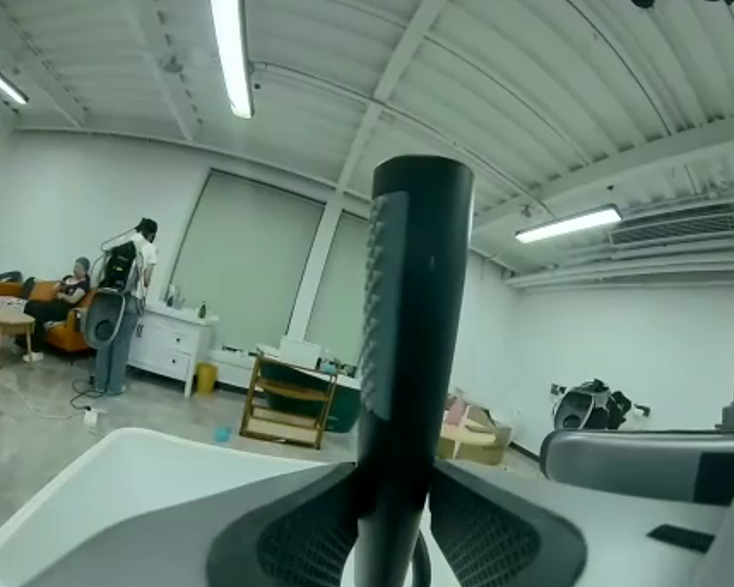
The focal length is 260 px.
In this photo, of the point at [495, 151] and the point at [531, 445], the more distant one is the point at [531, 445].
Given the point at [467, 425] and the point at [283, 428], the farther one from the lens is the point at [283, 428].
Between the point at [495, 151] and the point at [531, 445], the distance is 11.8 feet.
